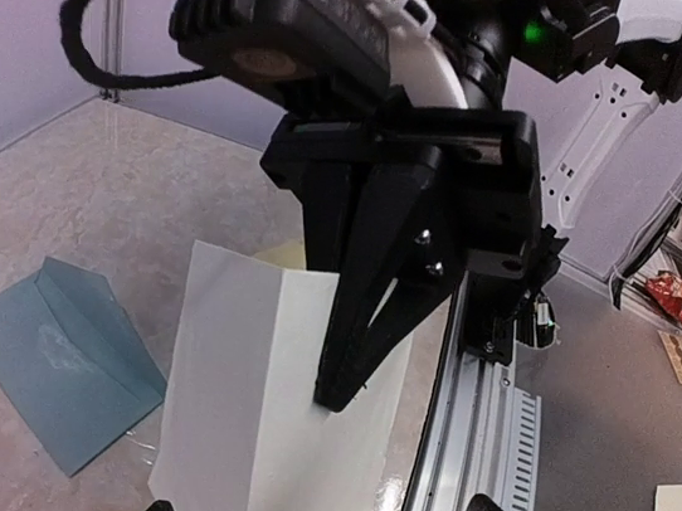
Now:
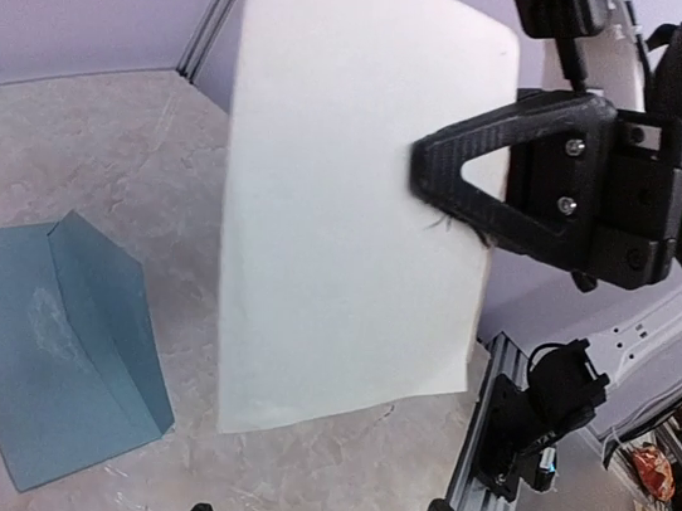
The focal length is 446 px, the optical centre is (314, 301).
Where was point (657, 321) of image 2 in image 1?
[578, 154]
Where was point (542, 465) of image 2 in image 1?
[540, 321]
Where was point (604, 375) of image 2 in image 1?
[548, 226]
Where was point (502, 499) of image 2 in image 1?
[498, 364]
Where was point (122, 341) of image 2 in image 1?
[114, 339]
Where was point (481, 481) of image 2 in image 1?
[471, 353]
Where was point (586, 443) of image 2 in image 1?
[590, 289]
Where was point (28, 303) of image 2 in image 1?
[36, 340]
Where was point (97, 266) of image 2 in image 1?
[77, 290]
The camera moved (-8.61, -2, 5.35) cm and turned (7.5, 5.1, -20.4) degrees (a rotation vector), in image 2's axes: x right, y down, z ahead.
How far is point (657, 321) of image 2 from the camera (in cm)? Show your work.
Same point in image 1: (578, 154)
Lens distortion: too large to triangulate
Estimated depth ≈ 36.3 cm
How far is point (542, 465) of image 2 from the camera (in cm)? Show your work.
Same point in image 1: (540, 321)
Lens distortion: too large to triangulate
Estimated depth ≈ 50.9 cm
